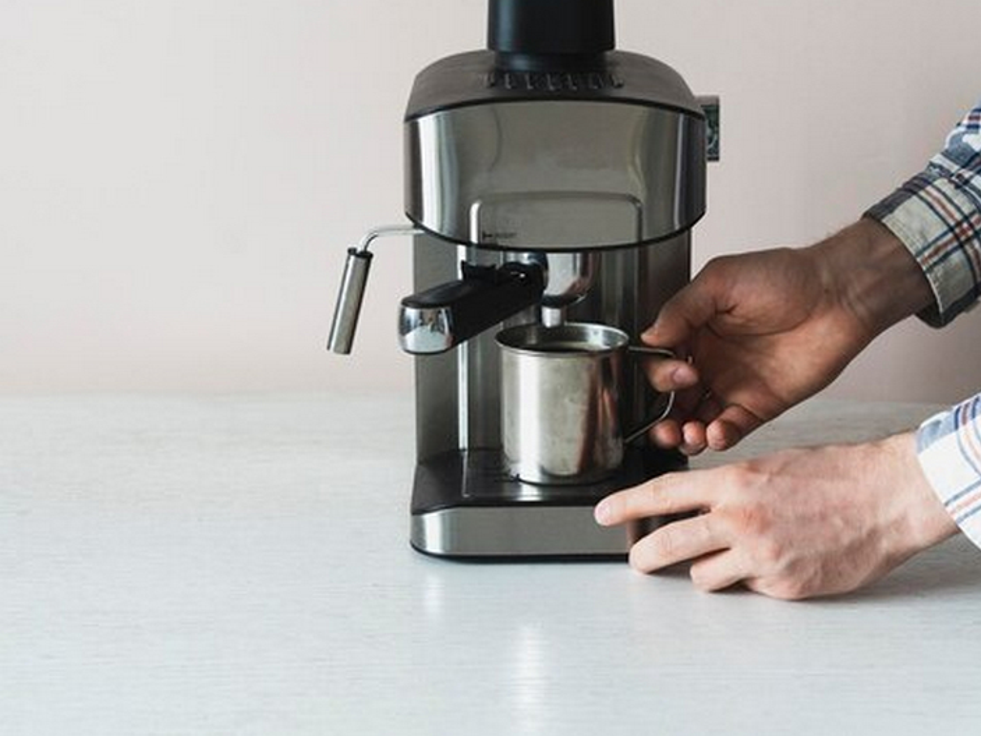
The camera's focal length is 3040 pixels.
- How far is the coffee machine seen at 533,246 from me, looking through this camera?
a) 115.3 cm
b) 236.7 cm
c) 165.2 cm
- c) 165.2 cm
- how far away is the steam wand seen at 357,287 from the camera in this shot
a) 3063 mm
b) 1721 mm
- b) 1721 mm
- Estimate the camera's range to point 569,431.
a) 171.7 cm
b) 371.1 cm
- a) 171.7 cm
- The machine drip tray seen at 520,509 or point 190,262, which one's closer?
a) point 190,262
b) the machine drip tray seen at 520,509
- b) the machine drip tray seen at 520,509
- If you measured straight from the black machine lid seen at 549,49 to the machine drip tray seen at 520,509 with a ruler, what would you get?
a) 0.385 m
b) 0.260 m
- b) 0.260 m
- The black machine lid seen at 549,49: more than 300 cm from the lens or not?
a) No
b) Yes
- a) No
